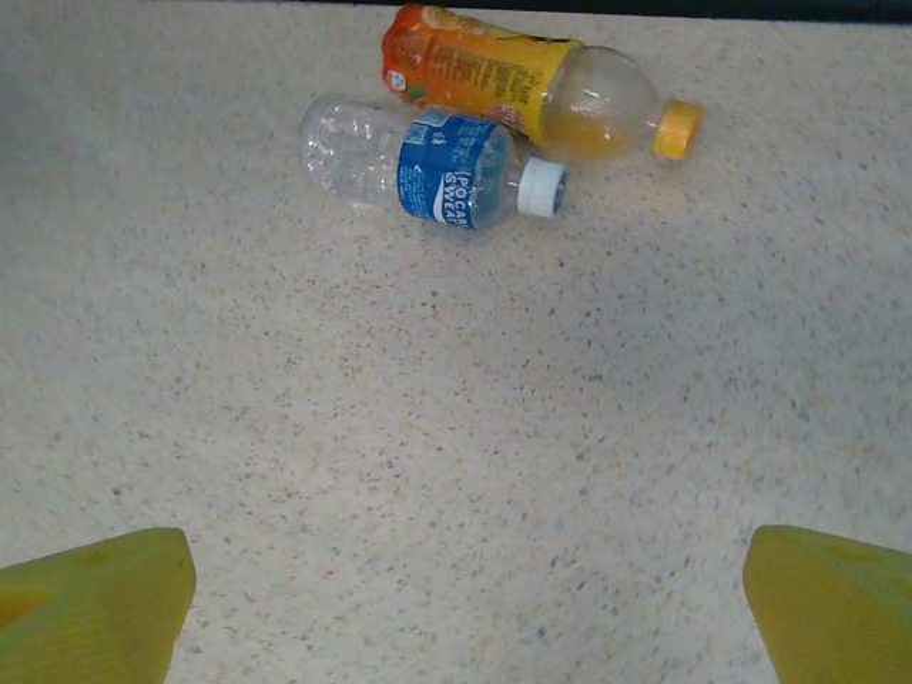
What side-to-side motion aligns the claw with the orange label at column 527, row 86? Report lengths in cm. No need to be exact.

4 to the right

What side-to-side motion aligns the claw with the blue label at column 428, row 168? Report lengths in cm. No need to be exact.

2 to the left

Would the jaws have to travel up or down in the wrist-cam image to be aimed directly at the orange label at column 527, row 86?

up

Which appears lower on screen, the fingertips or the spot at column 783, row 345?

the fingertips

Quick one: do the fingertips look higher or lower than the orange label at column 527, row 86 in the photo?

lower

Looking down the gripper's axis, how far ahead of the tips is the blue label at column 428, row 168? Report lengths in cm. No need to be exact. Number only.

25

